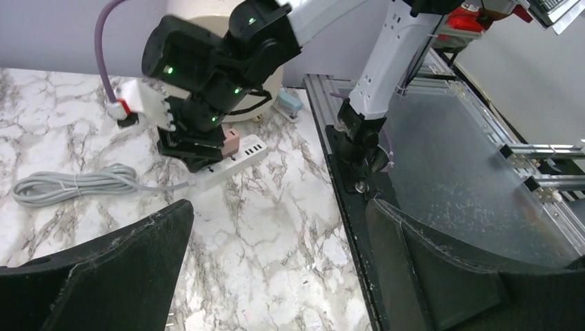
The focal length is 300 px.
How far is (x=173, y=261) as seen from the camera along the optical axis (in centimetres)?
12.3

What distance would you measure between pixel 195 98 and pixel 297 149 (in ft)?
1.04

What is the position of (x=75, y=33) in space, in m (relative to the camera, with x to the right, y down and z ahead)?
(-0.487, -0.300, 0.654)

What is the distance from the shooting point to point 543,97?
1.97 m

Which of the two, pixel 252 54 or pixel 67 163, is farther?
pixel 67 163

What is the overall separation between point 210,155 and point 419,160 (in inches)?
20.08

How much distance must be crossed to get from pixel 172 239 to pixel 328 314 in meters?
0.40

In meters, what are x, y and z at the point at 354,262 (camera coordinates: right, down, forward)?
(0.104, 0.165, 0.527)

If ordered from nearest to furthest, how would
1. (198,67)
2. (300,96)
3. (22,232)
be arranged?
(198,67) < (22,232) < (300,96)

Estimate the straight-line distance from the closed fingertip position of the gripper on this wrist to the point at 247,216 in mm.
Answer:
402

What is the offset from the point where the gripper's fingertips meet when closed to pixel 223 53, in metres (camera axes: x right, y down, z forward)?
(-0.073, -0.148, 0.182)

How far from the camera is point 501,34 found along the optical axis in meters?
2.19

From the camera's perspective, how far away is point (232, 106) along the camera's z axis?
396 millimetres

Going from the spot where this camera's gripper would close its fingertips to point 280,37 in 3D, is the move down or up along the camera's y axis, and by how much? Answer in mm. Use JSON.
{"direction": "up", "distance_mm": 168}

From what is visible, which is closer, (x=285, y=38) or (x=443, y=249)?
(x=443, y=249)

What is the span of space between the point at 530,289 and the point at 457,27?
1.44 m

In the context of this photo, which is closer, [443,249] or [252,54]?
[443,249]

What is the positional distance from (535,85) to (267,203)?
231.0 centimetres

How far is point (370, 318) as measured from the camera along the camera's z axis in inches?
18.42

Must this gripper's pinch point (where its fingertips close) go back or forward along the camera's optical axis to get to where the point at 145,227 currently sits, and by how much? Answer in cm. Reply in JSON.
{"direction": "back", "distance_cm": 4.6}

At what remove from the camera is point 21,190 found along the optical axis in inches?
18.32

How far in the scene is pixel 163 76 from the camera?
12.68 inches

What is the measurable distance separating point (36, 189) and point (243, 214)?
337mm

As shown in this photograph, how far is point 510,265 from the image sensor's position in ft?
0.23

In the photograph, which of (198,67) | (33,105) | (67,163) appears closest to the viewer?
(198,67)

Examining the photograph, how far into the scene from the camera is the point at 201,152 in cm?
43.9

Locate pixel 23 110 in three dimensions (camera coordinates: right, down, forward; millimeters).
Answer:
(-539, -116, 586)
